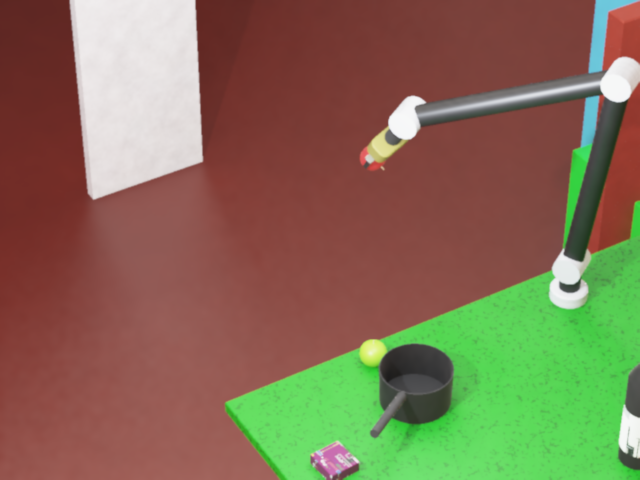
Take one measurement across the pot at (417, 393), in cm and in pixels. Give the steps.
True size ≈ 16.2 cm
Opposite edges: (379, 388), (451, 398)
Size in pixels = sqrt((451 - 379)^2 + (398 - 388)^2) = 73 px
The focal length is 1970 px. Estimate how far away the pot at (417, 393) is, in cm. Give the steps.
Depth = focal length * true size / size in pixels = 1970 * 16.2 / 73 = 437.2 cm
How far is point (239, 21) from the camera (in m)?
7.177
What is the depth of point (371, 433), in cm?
423.8
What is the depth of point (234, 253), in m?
6.143
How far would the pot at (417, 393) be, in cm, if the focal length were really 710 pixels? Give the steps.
Depth = focal length * true size / size in pixels = 710 * 16.2 / 73 = 157.6 cm
